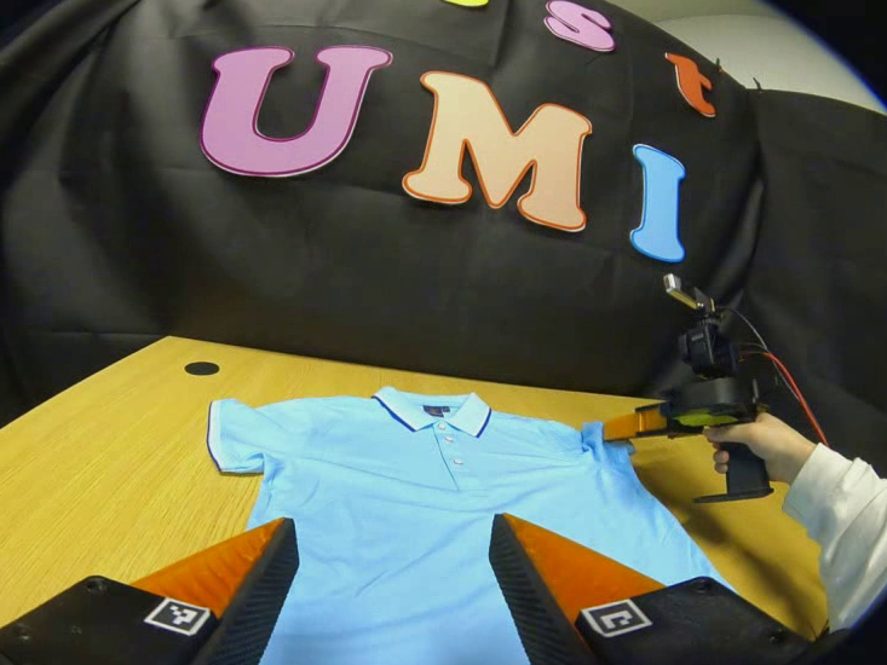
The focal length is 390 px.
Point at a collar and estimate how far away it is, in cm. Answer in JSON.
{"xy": [467, 416], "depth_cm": 51.1}
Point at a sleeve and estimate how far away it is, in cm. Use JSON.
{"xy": [252, 434], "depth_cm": 37.6}
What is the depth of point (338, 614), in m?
0.191
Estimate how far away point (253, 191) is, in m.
0.525
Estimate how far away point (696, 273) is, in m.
0.620
